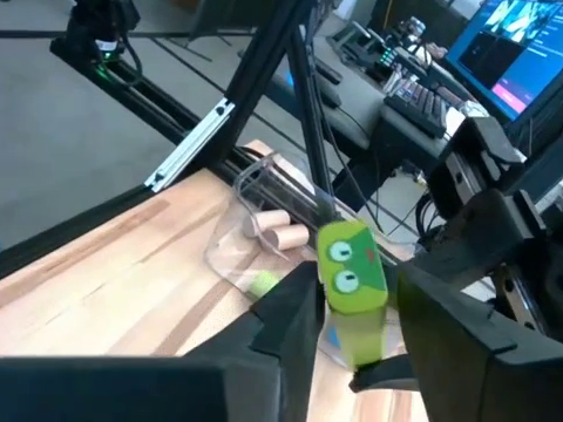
**Question:** Please report the distance between the lens and the green block at (352, 279). Roughly is fine.
**Answer:** That's 9 cm.

**Question:** Between the surface at (171, 35) and the surface at (26, 225), which is nearer the lens?
**Answer:** The surface at (26, 225).

**Question:** Tell me how far into the scene the surface at (20, 188) sits, measured from the camera. Roughly is fine.
**Answer:** It's roughly 137 cm from the lens.

**Question:** For this image, determine the depth of the surface at (439, 251). Roughly is fine.
**Answer:** I'd estimate 15 cm.

**Question:** Let me know the depth of the surface at (445, 341). Roughly is fine.
**Answer:** I'd estimate 7 cm.

**Question:** which one is more distant the surface at (536, 218) or the surface at (300, 320)
**Answer:** It's the surface at (536, 218).

